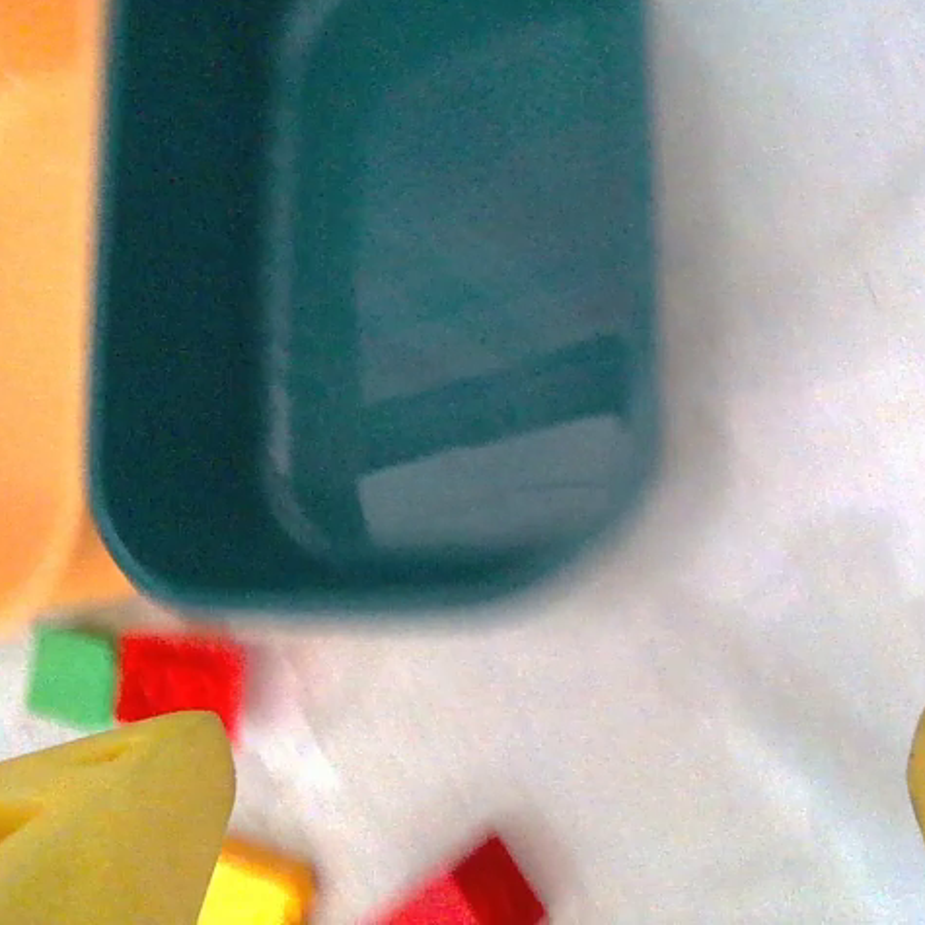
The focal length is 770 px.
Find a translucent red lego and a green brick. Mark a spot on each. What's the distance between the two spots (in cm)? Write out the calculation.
Translucent red lego: at (168, 672), depth ≈ 25.1 cm
Green brick: at (73, 661), depth ≈ 27.4 cm
Difference in the image plane ≈ 4.7 cm
Depth difference = 27.4 − 25.1 = 2.3 cm
Total distance = √(difference in the image plane² + depth difference²) = √(4.7² + 2.3²) = 5.2 cm
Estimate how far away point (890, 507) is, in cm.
20.4
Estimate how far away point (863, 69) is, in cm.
21.8
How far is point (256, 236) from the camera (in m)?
0.270
